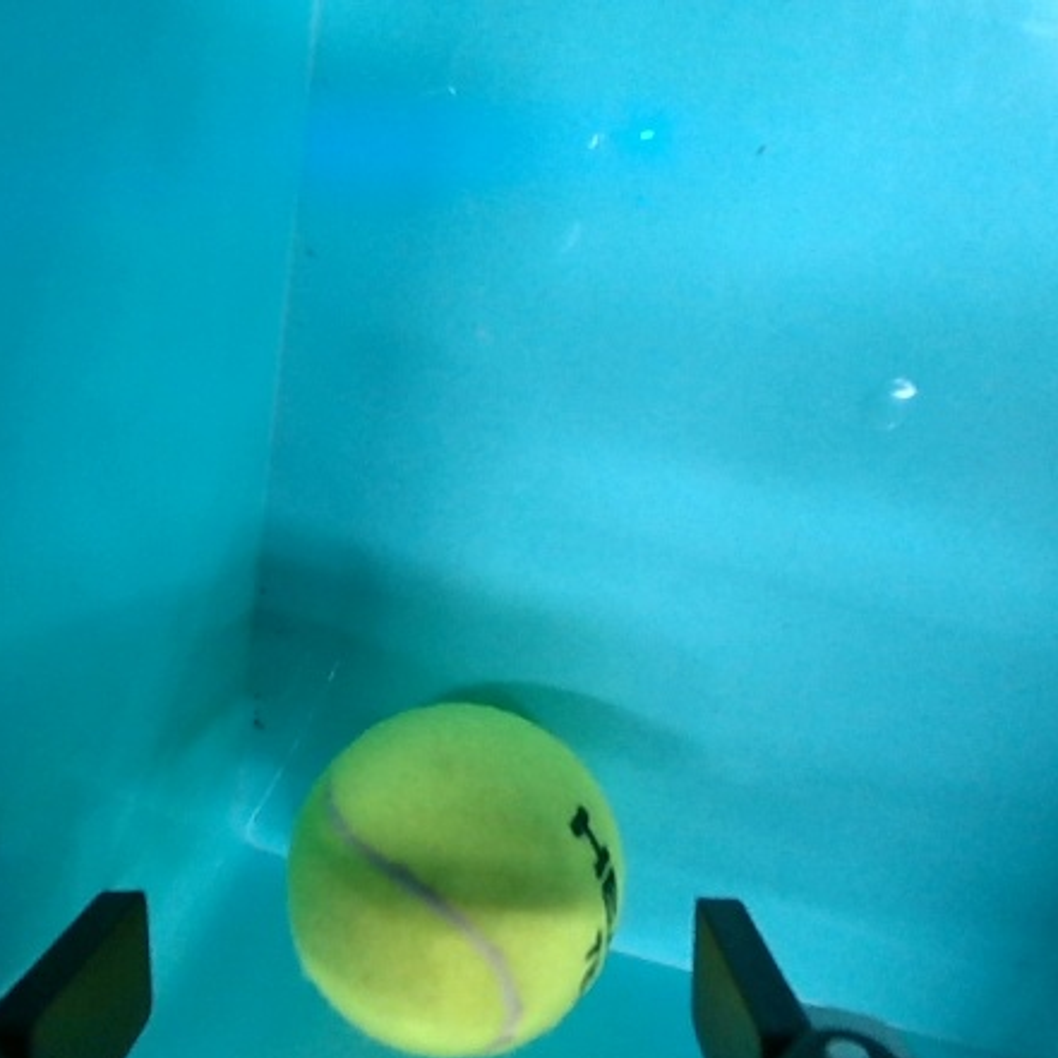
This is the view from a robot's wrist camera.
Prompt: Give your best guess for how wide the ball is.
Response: 63 millimetres.

